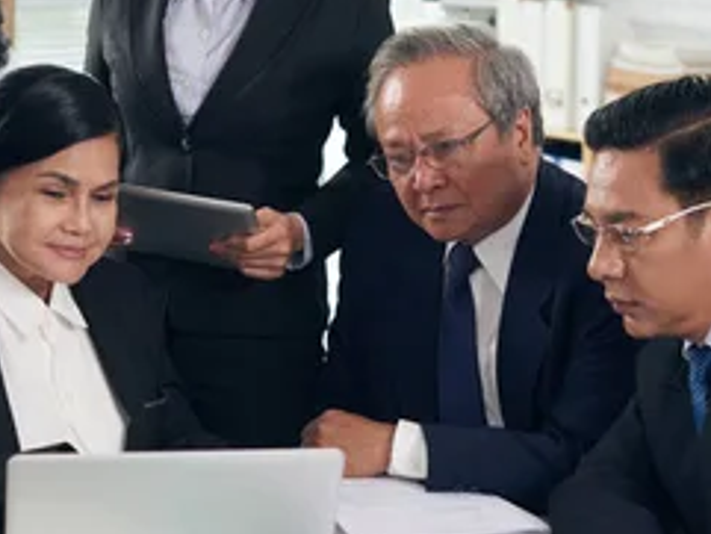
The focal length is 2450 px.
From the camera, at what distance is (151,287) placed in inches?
124

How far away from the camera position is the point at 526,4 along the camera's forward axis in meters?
6.80

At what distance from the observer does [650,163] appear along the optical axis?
2788 mm

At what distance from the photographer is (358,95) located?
3.66 metres

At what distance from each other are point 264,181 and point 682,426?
3.19ft

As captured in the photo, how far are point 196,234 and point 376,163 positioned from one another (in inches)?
10.6

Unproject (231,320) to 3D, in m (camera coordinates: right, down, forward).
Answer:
(-0.18, 0.08, 3.57)

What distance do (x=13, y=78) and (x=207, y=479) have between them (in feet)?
2.25

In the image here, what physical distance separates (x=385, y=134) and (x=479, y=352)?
12.5 inches

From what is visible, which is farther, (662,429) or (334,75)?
(334,75)

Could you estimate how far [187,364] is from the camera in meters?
3.62

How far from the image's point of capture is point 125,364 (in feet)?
9.98

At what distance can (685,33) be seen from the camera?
6783 mm

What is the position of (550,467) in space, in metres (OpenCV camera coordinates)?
(0.24, 0.25, 3.08)

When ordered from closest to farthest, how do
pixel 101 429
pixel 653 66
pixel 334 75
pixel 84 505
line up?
pixel 84 505
pixel 101 429
pixel 334 75
pixel 653 66

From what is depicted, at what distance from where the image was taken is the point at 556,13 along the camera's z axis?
674 cm

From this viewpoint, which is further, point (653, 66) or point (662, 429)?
point (653, 66)

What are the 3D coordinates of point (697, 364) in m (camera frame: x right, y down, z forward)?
(0.40, 0.11, 2.85)

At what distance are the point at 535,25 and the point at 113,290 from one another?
3.88 meters

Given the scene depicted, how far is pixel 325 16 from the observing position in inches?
143

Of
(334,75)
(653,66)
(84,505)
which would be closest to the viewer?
(84,505)

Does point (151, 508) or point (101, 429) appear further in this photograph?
point (101, 429)

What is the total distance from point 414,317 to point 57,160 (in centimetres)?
62
